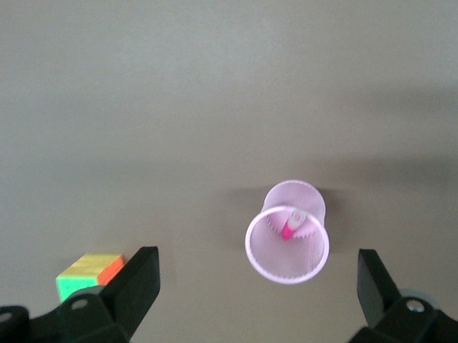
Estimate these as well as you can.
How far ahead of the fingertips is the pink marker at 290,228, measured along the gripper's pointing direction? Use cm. approx. 27.9 cm
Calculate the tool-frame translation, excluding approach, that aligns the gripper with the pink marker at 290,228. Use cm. right: 2.3 cm, then down: 7.7 cm
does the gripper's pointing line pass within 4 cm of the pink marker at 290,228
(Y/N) N
